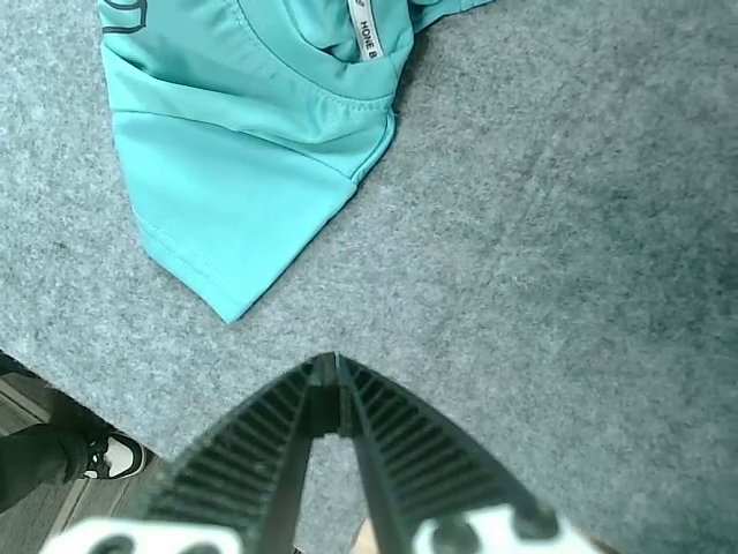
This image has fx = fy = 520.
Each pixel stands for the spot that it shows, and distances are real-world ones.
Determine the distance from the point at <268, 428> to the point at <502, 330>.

18.0 centimeters

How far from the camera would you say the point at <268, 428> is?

10.3 centimeters

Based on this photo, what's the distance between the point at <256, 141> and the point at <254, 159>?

1.0 centimeters

